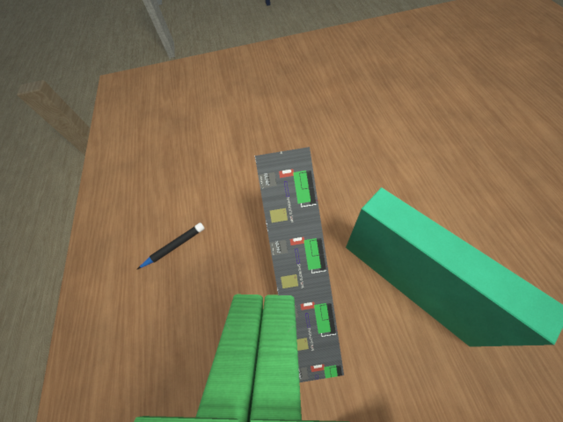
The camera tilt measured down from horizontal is 61°.
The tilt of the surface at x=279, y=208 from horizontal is 33°.
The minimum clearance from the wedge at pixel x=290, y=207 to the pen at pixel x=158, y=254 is 8 cm.
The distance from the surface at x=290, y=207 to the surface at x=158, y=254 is 18 cm.
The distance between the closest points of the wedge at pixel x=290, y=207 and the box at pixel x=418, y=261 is 3 cm.
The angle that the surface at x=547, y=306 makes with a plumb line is 90°.
